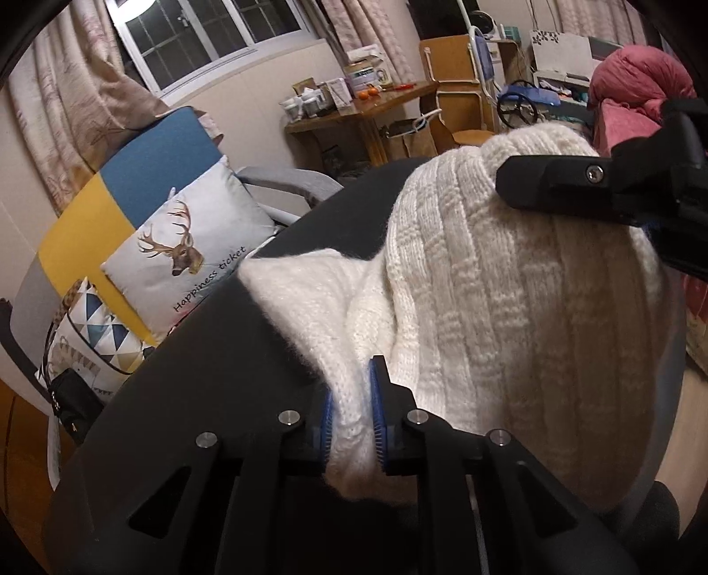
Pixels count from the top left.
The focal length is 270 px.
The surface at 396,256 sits 13 centimeters from the camera.
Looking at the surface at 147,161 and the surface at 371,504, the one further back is the surface at 147,161.
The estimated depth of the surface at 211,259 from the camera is 69 centimeters.
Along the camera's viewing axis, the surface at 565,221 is 6 centimeters out.
